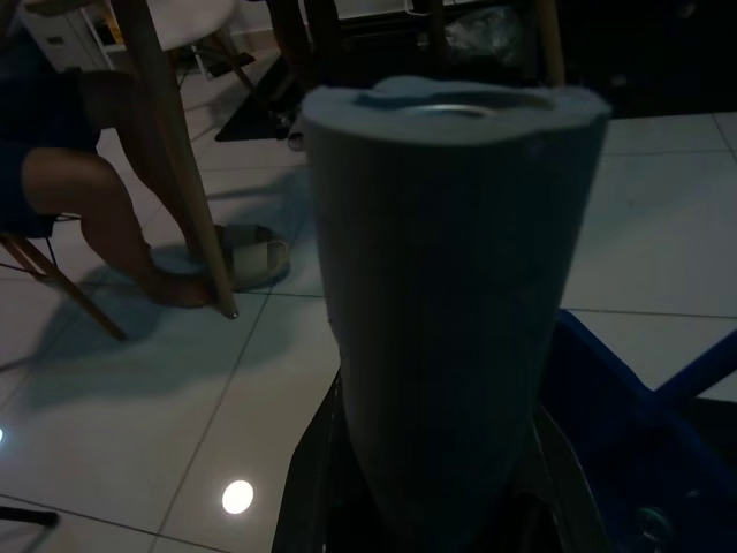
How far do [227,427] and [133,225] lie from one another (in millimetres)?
444

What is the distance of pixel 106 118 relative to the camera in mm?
986

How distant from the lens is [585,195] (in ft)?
0.214

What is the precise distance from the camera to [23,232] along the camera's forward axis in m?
0.868

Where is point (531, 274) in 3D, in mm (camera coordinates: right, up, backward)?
(21, 0, -62)

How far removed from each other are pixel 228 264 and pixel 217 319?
0.135 metres

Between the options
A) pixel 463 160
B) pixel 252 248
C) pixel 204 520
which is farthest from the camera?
pixel 252 248

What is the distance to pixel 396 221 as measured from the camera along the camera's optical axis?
57 mm

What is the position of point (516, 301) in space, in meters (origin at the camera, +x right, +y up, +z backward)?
(0.019, -0.003, -0.063)

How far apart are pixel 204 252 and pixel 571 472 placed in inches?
40.20

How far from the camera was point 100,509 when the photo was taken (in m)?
0.834

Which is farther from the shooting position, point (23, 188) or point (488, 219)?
point (23, 188)

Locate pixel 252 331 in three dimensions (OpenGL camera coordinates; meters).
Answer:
(-0.265, -0.123, -1.045)

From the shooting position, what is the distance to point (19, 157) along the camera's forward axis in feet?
2.660

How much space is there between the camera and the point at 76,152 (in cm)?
84.4

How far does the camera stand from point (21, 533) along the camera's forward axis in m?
0.833

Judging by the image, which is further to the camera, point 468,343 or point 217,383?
point 217,383

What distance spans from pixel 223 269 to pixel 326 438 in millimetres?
1023

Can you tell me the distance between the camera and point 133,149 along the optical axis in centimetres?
104.1

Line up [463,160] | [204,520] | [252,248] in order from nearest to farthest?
[463,160]
[204,520]
[252,248]

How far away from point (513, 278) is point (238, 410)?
0.934 metres

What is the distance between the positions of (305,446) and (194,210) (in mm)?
960
